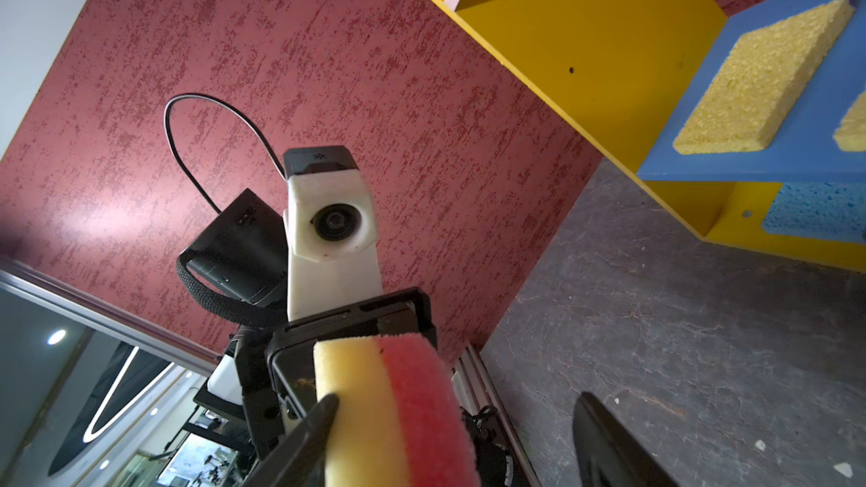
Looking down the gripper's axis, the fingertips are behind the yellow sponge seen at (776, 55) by 9.2 inches.
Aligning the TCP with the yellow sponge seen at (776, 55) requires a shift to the right.
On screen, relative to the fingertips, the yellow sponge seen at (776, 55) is higher.
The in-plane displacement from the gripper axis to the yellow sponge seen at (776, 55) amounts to 10.7 inches right and 3.4 inches up.
